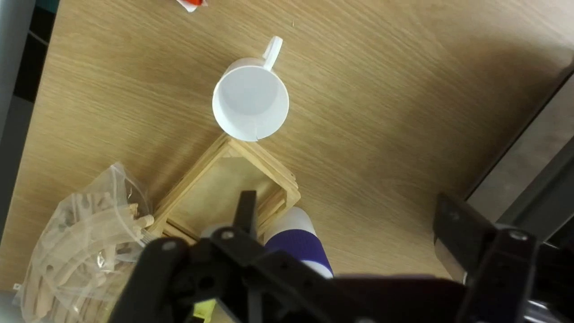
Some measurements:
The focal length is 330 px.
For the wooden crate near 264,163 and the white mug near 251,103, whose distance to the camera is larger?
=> The farther one is the wooden crate.
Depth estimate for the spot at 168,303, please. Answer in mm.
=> Maybe 84 millimetres.
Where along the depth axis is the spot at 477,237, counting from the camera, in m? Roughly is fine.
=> 0.13 metres, roughly.
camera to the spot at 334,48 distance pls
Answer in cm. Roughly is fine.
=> Depth: 37 centimetres.
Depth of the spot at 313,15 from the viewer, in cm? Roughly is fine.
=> 36 centimetres from the camera.
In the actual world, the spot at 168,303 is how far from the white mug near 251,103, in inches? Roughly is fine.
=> 10 inches or so.
